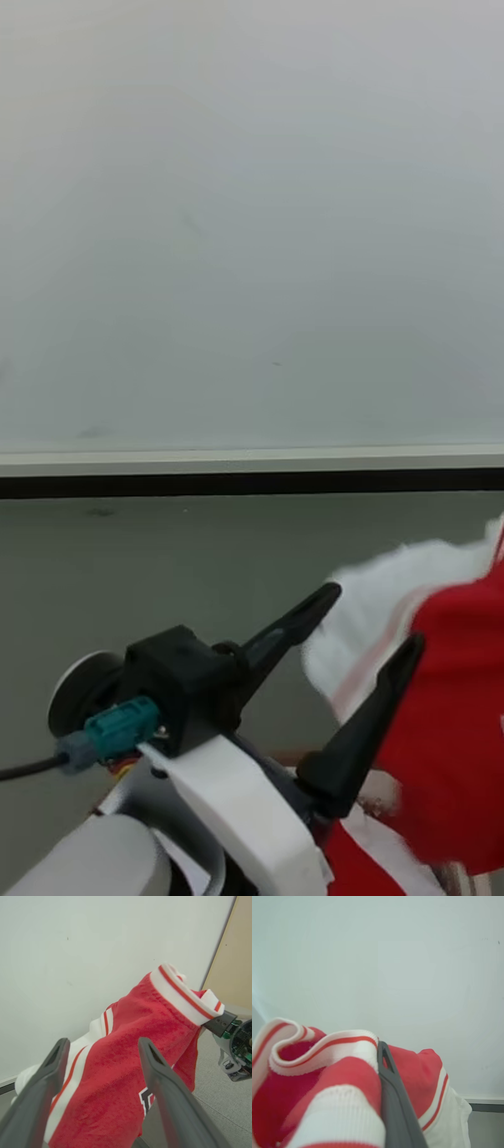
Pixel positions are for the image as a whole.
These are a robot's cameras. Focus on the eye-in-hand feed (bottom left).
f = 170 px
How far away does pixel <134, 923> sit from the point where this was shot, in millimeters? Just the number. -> 799
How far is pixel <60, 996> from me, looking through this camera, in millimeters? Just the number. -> 651
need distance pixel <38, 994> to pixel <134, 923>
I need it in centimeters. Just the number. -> 54
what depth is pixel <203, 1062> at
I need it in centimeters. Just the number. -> 50
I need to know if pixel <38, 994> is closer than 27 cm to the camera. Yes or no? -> No.
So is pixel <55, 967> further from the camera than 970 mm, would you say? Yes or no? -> No.
